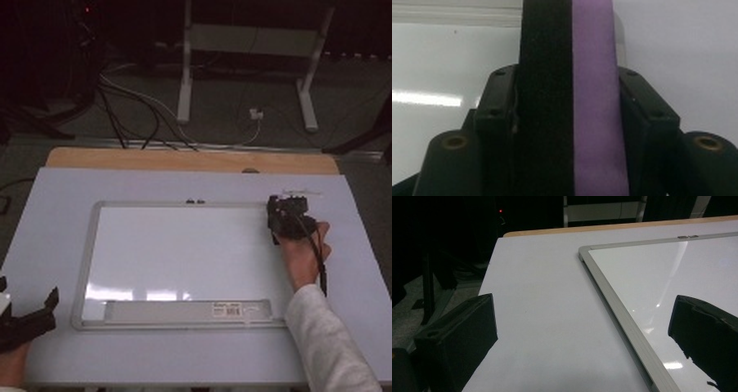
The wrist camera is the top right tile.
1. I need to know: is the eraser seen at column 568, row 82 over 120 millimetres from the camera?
no
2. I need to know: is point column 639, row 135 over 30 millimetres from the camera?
yes
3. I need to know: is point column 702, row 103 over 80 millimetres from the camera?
yes
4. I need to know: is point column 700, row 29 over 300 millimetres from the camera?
no
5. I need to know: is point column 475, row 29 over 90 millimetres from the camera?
yes
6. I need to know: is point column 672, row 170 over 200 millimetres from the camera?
no
